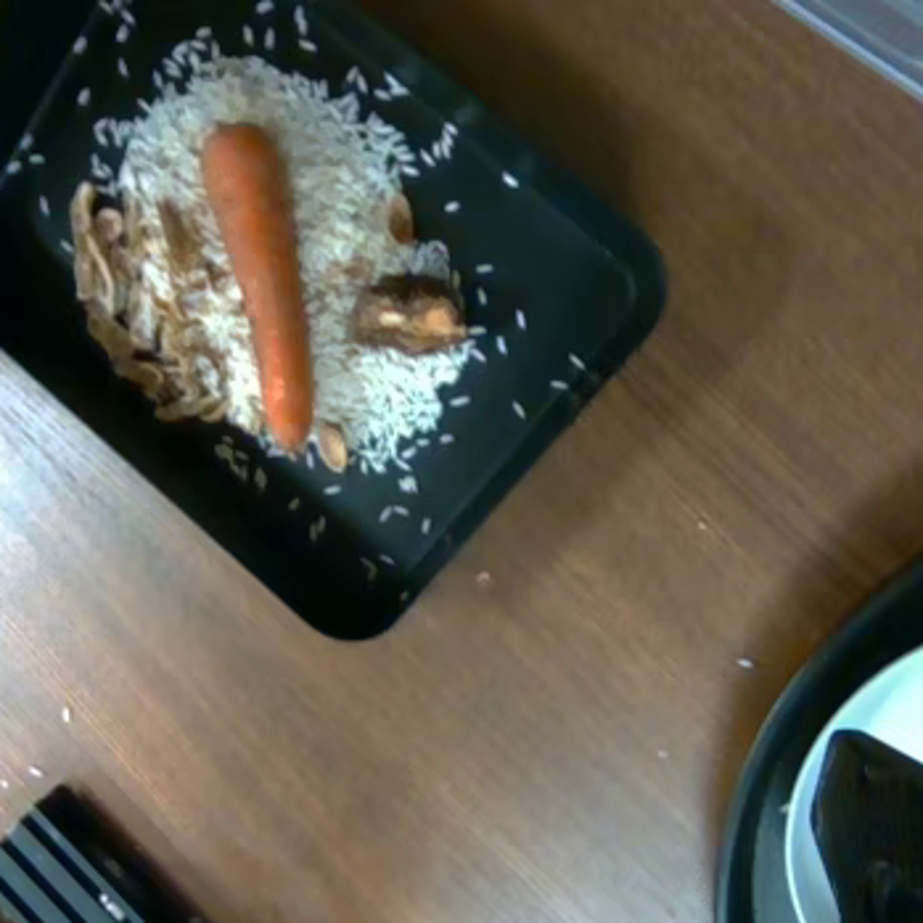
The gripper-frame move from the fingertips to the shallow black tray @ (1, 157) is 17.7 cm left, 3.4 cm up and 32.4 cm forward.
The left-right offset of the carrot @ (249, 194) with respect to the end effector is 5.9 cm left.
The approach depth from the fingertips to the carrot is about 26.3 cm.
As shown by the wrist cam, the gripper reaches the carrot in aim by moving up.
